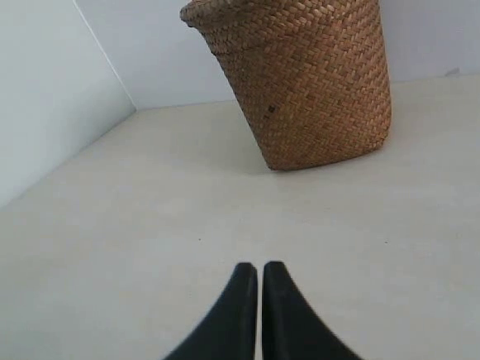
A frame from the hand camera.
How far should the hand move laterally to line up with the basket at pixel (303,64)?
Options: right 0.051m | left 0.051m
right 0.051m
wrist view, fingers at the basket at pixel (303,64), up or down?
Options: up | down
up
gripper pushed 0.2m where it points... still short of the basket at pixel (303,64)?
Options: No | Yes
Yes
